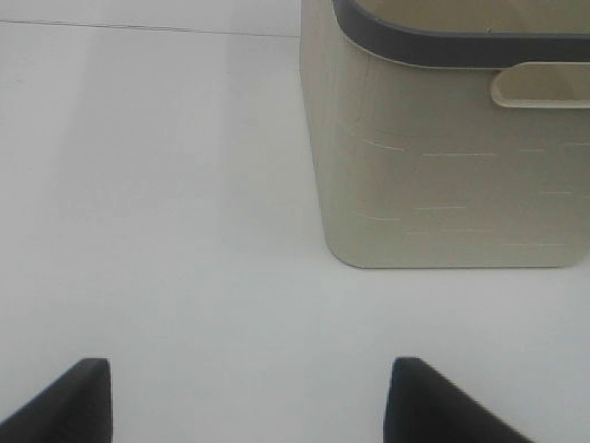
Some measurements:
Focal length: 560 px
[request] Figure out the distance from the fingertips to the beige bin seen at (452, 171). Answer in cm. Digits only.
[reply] 30.2
